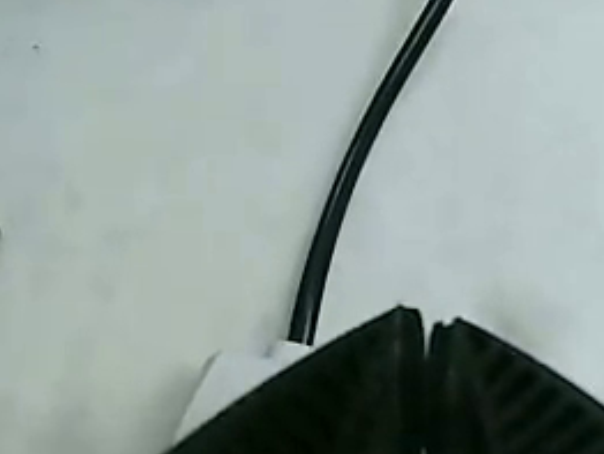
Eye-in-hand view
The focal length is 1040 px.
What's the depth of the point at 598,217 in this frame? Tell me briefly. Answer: The point at 598,217 has a depth from the camera of 22.6 cm.
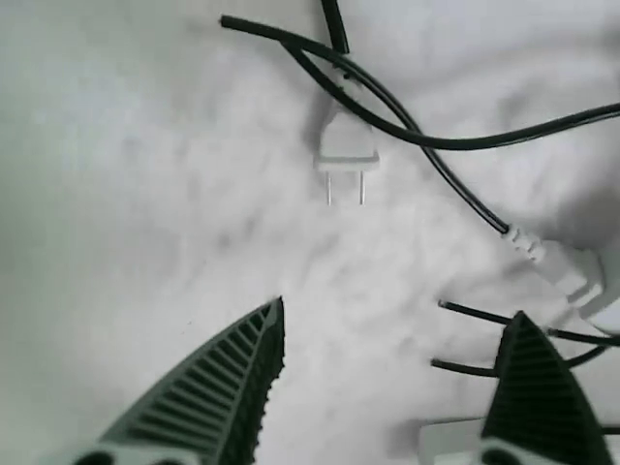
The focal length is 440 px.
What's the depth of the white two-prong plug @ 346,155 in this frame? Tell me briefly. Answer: The white two-prong plug @ 346,155 has a depth from the camera of 15.1 cm.
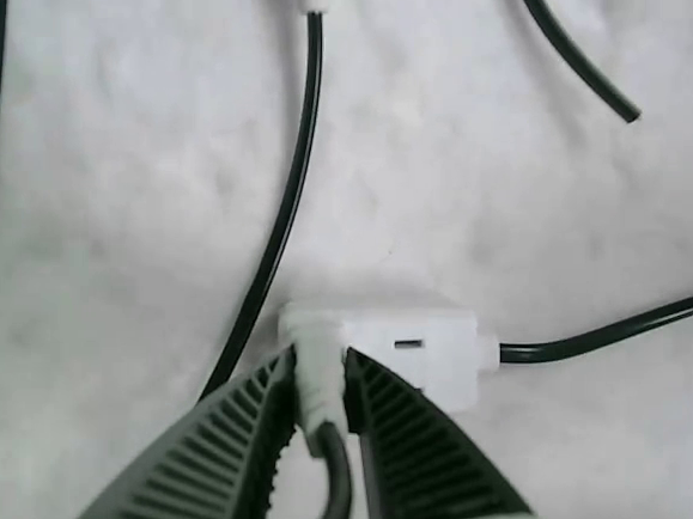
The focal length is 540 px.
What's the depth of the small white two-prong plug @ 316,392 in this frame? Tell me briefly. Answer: The small white two-prong plug @ 316,392 has a depth from the camera of 11.5 cm.
